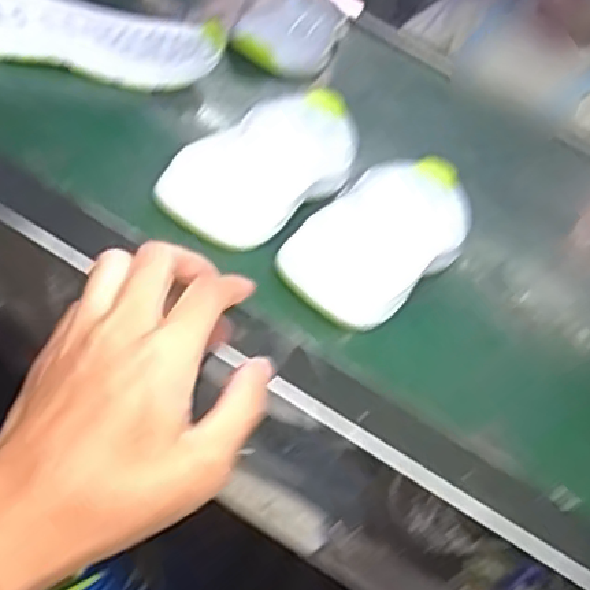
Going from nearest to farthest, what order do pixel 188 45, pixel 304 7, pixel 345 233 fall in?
1. pixel 345 233
2. pixel 188 45
3. pixel 304 7

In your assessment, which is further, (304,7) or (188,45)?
(304,7)

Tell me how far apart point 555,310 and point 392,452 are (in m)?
0.251

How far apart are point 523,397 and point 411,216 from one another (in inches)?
5.85

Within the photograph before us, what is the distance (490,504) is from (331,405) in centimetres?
8.3

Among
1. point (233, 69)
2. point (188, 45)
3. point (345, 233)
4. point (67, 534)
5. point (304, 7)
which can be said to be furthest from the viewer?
point (304, 7)

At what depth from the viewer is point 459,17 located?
4.517 feet

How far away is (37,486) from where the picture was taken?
0.273m

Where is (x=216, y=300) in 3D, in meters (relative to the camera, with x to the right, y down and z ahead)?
(-0.034, 0.002, 0.334)

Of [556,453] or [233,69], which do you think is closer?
[556,453]

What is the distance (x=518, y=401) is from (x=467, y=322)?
0.203ft

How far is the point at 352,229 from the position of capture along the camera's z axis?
480 millimetres

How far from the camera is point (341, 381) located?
1.258ft

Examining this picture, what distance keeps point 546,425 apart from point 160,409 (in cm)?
24.1

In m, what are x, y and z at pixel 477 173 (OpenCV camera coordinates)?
(0.167, -0.112, 0.705)

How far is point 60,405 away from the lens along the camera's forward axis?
29.1cm

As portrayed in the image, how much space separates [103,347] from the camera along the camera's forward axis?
303 mm

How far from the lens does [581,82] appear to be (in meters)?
1.319

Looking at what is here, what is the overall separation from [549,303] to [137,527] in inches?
14.68

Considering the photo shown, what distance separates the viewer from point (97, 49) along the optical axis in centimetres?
57.1

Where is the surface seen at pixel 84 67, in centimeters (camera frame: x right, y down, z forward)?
(-15.0, -16.2, 54.5)

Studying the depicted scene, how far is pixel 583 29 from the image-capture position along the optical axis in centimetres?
129.0

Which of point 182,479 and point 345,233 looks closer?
point 182,479
